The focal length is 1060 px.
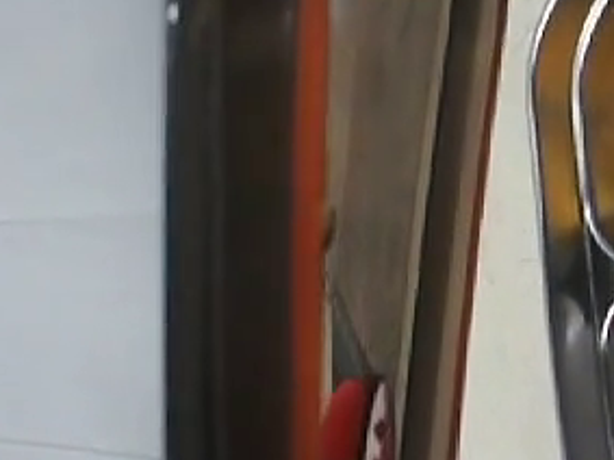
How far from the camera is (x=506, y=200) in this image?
0.440 metres

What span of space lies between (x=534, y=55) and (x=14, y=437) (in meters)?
0.468

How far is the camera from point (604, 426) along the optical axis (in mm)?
316

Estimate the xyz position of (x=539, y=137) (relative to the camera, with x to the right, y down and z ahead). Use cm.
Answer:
(6.8, -2.7, 32.3)

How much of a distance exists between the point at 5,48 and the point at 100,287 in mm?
180

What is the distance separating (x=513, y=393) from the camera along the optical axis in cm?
43.8

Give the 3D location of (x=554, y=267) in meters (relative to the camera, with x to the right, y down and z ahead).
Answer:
(0.073, 0.011, 0.322)

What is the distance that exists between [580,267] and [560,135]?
39 millimetres

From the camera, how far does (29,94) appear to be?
2.415ft

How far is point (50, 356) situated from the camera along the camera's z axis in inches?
27.28

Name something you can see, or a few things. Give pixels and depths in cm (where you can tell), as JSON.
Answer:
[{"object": "box", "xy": [563, 237], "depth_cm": 32.2}, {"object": "lid", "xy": [228, 194]}]

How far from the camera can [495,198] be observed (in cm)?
44.6

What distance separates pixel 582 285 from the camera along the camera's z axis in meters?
0.321

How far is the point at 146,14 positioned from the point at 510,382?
1.526 feet

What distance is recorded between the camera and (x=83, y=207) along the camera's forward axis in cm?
73.1
